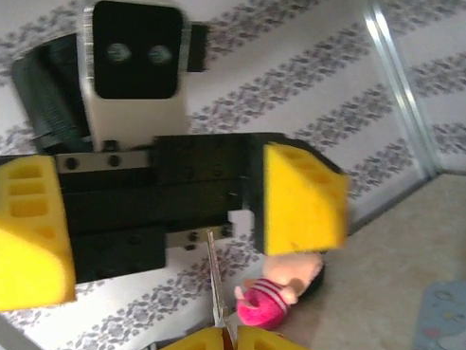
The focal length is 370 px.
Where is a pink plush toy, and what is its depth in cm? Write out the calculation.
Position in the image: (267, 298)
Edges: (263, 270), (295, 302)
Size in pixels = sqrt((295 - 263)^2 + (302 - 270)^2) = 45 px
Real size ≈ 8.1 cm
Depth = focal length * real size / size in pixels = 370 * 8.1 / 45 = 66.6 cm
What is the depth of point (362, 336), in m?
0.518
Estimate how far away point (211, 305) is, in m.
0.808
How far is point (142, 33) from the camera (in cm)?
15.9
